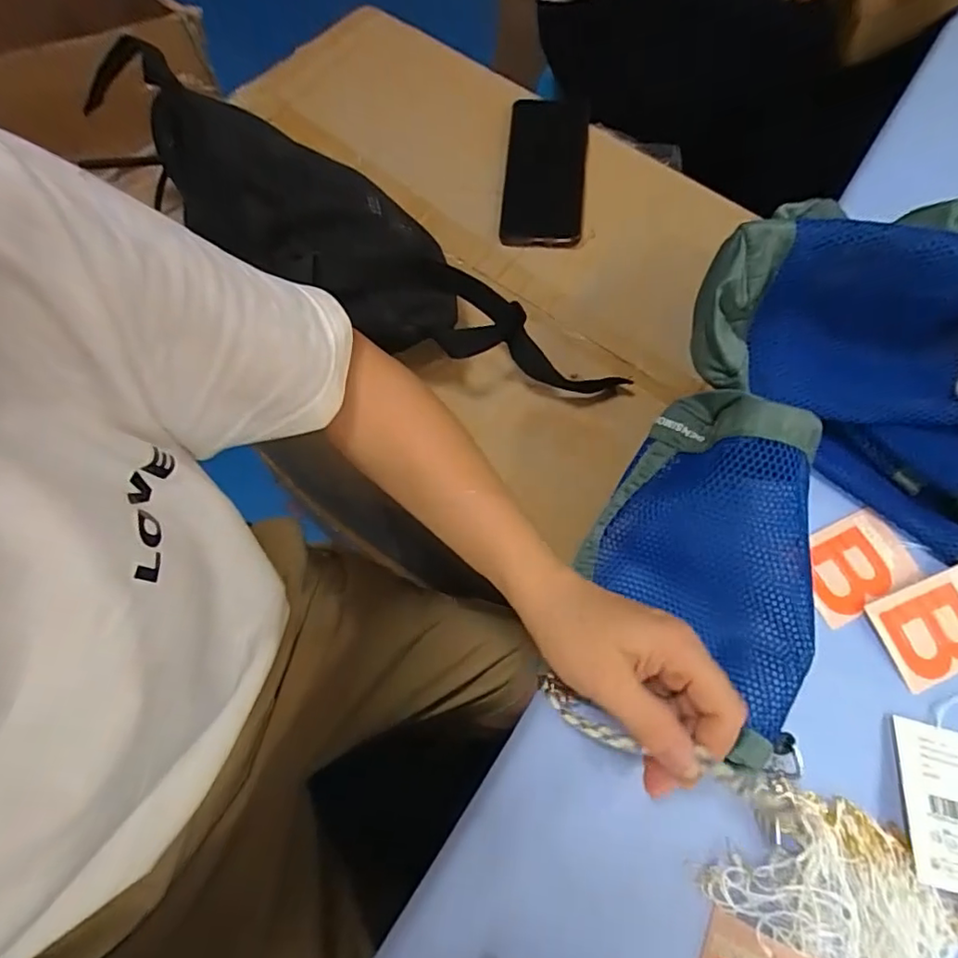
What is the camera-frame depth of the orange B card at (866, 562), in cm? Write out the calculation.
Edges: (816, 609), (909, 552)
True size across the line of sight: about 7.0 cm
Size in the image = sqrt((909 - 816)^2 + (609 - 552)^2) = 109 px
Focal length: about 580 px
Depth = focal length * true size / size in the image = 580 * 7.0 / 109 = 37.2 cm
